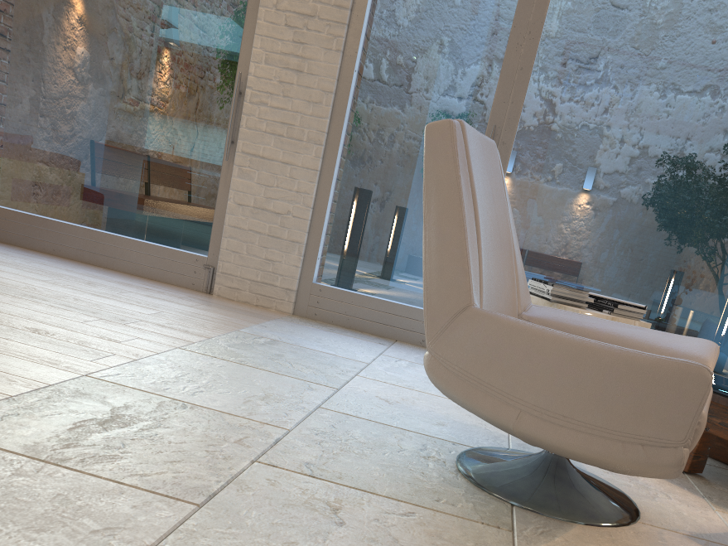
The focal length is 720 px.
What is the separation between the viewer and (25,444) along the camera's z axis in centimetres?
164

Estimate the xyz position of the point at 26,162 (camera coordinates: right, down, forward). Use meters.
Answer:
(-2.23, -0.71, 5.04)

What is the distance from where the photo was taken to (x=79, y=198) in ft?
16.3

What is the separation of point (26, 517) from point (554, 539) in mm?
1225

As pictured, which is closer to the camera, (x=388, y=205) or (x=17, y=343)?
(x=17, y=343)

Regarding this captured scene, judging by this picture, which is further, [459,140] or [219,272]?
[219,272]

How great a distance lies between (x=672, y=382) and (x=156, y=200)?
12.9 ft

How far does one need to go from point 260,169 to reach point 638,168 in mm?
2228

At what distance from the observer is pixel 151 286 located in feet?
14.9

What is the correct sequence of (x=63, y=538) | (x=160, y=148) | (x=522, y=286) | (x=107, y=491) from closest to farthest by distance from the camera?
(x=63, y=538), (x=107, y=491), (x=522, y=286), (x=160, y=148)

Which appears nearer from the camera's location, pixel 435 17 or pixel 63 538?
pixel 63 538

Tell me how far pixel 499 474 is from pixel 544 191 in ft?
8.76

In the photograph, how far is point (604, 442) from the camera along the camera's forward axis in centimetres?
163

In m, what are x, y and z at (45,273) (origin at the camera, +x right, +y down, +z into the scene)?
(-1.78, 0.01, 4.14)

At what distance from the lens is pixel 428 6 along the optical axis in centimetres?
454

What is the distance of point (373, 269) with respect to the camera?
4637mm

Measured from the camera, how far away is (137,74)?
16.0 ft

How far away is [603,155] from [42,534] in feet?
12.7

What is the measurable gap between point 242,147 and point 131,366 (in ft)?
7.80

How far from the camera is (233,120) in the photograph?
15.2 feet

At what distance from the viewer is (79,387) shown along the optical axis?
217 centimetres

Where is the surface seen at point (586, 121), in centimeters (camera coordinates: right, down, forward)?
(128, -85, 439)

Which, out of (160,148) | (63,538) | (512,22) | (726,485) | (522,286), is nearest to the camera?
(63,538)
